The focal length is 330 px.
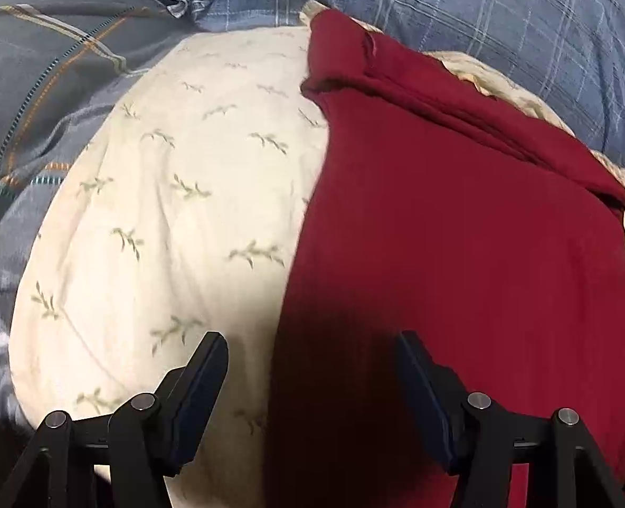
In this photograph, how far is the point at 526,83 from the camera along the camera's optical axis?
1.340 ft

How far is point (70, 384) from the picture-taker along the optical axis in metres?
0.10

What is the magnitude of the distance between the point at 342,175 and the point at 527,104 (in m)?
0.47

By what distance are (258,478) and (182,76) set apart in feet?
0.97

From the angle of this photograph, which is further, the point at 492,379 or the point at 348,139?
the point at 348,139

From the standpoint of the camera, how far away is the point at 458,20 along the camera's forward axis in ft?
1.19

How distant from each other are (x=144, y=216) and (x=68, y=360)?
0.08m

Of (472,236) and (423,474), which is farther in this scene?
(472,236)

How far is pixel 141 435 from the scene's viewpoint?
0.197 feet

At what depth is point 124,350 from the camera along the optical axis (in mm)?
118

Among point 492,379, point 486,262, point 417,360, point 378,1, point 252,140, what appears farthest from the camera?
point 378,1

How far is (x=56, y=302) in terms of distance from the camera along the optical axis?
118 millimetres

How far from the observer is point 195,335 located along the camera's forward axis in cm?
13.0

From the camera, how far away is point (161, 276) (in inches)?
5.45

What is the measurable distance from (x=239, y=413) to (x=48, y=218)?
0.15 metres

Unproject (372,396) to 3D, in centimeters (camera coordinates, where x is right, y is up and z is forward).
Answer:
(2.5, -6.0, 12.6)

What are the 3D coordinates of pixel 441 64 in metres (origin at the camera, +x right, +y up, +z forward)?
(0.175, 0.255, 0.360)

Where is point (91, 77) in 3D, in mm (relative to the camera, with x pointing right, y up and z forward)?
(-200, 159, 212)

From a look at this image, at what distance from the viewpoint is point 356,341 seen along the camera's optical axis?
0.454 feet

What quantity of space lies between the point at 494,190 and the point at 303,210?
5.70 inches

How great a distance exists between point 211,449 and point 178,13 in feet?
1.56

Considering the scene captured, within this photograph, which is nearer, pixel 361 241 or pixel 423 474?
pixel 423 474

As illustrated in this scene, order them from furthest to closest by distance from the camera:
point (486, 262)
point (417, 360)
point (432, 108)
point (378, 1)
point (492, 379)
1. point (378, 1)
2. point (432, 108)
3. point (486, 262)
4. point (492, 379)
5. point (417, 360)
